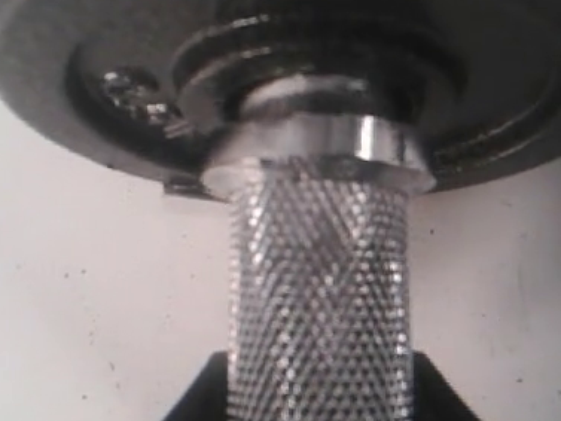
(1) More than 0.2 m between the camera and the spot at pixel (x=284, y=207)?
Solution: no
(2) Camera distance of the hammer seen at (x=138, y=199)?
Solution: This photo doesn't show any hammer.
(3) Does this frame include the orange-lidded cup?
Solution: no
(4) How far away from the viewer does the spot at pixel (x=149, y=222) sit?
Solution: Estimated at 0.173 m.
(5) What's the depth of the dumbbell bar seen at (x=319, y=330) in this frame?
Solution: The depth is 0.084 m.
